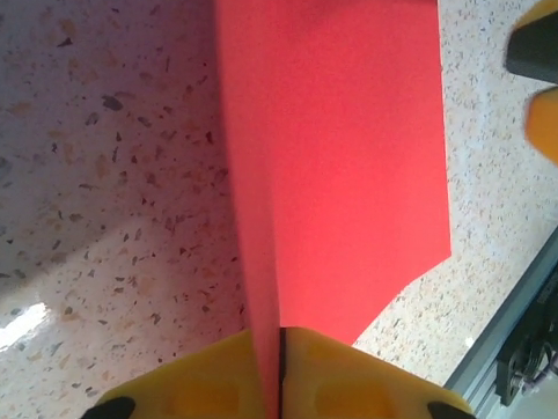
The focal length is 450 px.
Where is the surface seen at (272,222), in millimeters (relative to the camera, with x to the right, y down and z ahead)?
(-2, 4, 151)

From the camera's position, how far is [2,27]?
0.084 meters

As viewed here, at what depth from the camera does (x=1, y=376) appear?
0.103m

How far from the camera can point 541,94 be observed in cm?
11.8

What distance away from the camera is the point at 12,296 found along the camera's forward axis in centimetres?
10.0

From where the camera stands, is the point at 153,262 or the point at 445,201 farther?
the point at 445,201

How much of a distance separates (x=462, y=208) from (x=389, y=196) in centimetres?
8.3

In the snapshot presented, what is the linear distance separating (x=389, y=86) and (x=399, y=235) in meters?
0.072

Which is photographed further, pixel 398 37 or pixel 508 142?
pixel 508 142

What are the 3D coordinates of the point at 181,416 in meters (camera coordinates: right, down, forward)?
(-0.013, 0.028, 0.062)

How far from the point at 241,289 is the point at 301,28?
8.6 centimetres

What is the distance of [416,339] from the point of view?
25.8 centimetres

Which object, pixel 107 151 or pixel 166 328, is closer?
pixel 107 151

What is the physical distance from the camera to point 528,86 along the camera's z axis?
28.0 centimetres

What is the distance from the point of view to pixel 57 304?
0.352 feet

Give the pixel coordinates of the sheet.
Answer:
(345, 117)

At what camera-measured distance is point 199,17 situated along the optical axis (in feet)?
0.369

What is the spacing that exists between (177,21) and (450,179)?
0.176 meters
